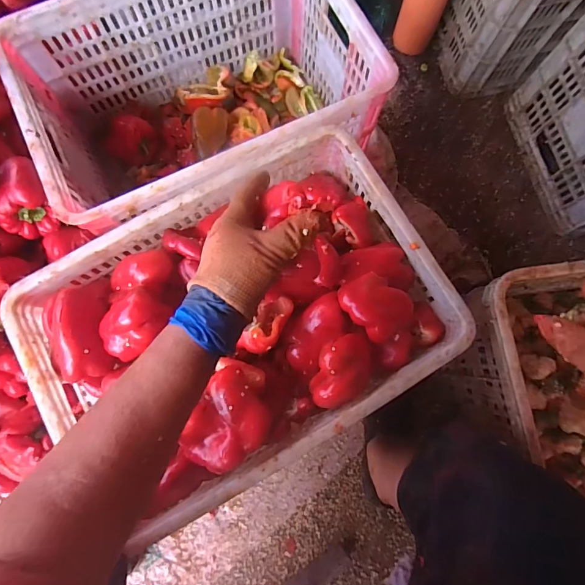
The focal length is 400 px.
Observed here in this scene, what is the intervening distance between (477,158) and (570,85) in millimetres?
199

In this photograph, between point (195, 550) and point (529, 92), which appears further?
point (529, 92)

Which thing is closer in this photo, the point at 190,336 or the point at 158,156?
the point at 190,336

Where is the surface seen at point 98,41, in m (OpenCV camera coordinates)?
(-0.327, -0.424, 0.650)

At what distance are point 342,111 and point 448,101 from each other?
0.440m

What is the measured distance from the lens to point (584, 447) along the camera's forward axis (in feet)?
2.141

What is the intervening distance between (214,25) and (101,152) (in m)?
0.343

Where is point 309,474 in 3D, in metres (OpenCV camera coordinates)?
(0.032, 0.331, 0.739)

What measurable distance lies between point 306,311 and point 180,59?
578 mm

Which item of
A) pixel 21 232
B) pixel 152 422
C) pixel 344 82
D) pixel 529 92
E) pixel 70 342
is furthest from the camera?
pixel 529 92

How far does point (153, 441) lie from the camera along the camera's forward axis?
11.21 inches

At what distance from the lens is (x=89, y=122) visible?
772mm

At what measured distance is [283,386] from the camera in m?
0.551

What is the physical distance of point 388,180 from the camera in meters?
0.801

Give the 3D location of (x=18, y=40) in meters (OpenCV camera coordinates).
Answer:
(-0.419, -0.386, 0.591)

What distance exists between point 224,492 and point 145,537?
94 millimetres

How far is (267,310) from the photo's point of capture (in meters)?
0.539

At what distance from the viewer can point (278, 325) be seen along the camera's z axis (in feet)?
1.672

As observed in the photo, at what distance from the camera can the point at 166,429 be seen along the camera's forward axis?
29.2 centimetres

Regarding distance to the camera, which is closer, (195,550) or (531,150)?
(195,550)

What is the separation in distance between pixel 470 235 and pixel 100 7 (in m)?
0.772

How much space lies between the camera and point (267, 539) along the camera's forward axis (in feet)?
2.363

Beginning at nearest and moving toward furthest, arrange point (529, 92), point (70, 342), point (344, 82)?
1. point (70, 342)
2. point (344, 82)
3. point (529, 92)
